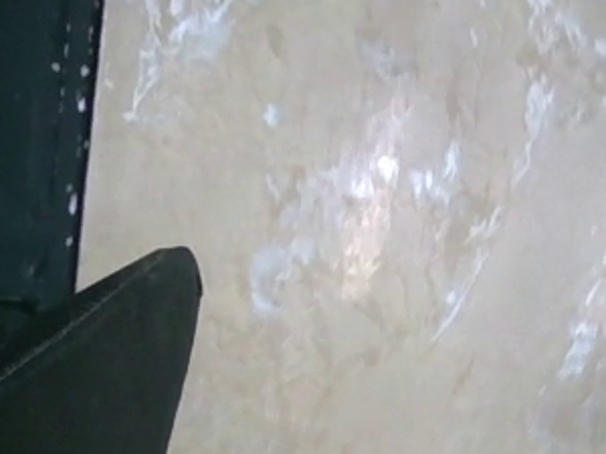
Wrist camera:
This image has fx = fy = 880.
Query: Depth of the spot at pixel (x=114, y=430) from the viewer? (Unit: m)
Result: 0.118 m.
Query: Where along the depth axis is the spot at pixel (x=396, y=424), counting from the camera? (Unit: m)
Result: 0.418 m.
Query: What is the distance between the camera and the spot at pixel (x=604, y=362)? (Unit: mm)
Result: 405 mm.
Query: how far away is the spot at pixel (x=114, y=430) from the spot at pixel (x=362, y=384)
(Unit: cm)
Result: 30.2 cm.
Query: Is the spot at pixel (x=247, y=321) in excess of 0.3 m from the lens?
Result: Yes.
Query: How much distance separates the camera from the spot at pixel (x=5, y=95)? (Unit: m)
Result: 0.369 m.
